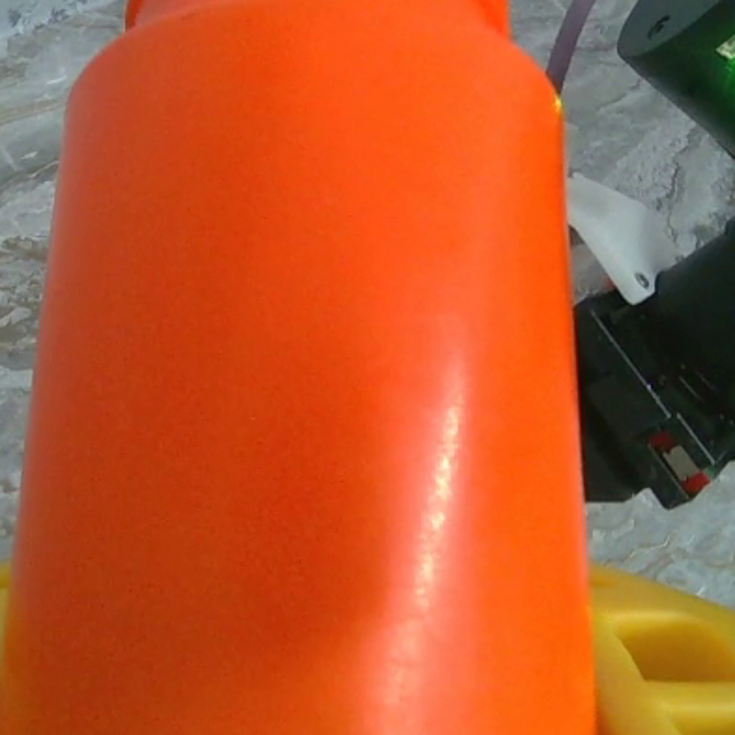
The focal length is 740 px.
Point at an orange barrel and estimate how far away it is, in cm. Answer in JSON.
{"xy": [298, 543], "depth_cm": 5.1}
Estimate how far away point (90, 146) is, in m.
0.066
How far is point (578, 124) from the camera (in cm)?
48.0
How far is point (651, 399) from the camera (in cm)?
21.6
